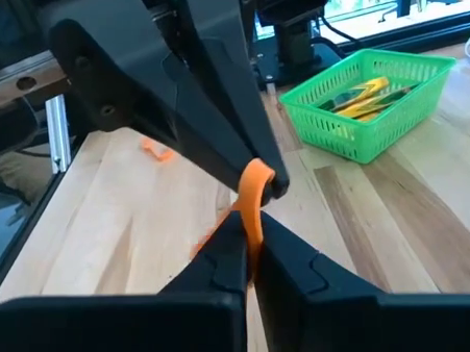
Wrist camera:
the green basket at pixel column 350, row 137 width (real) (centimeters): 17
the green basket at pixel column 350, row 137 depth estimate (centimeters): 32
